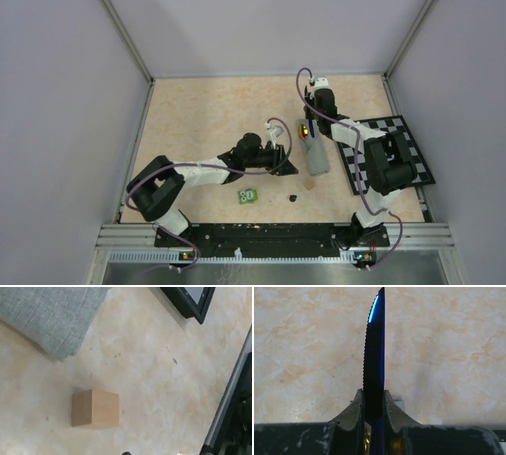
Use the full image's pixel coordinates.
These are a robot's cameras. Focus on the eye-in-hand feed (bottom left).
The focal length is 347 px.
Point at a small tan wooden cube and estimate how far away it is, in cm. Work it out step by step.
Position in the image: (94, 407)
Endpoints: (71, 408), (119, 408)
Apparent size = 119 - 71 = 48 px
Actual size ≈ 3.5 cm
Distance = focal length * actual size / apparent size = 347 * 3.5 / 48 = 25.3 cm
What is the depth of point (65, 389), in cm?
25.5
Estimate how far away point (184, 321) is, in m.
0.377
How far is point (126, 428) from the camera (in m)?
0.297
